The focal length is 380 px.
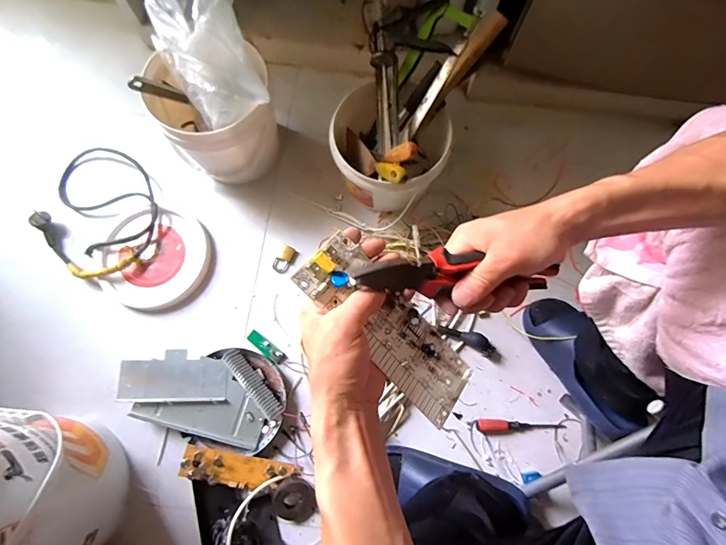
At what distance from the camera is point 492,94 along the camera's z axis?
2.904 feet

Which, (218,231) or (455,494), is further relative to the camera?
(218,231)

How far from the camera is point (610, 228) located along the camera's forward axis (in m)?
0.33

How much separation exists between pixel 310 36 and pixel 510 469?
980 millimetres

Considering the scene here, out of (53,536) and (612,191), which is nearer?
(612,191)

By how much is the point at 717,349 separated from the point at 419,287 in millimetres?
312

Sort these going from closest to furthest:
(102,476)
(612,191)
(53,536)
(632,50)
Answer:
(612,191), (53,536), (102,476), (632,50)

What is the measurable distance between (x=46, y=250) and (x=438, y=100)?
86.3cm

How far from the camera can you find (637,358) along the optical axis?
524 millimetres

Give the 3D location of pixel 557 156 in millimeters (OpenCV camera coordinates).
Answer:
(456, -272, 903)

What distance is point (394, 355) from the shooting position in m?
0.34

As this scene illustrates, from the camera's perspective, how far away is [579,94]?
86.0cm

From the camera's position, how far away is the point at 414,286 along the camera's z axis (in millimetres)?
335

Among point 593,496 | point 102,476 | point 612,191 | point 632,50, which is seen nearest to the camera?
point 612,191

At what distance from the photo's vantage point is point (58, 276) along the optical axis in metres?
0.79

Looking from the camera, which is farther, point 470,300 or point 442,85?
point 442,85

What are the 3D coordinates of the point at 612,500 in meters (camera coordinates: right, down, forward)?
(0.245, 0.224, 0.377)

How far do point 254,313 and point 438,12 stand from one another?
2.157 ft

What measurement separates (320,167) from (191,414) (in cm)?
57.5

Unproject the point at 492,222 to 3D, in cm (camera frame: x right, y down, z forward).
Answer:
(11.0, -4.2, 32.7)

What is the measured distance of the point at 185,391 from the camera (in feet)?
2.35

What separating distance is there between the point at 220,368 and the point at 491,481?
530 millimetres

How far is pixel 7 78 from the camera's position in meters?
1.01
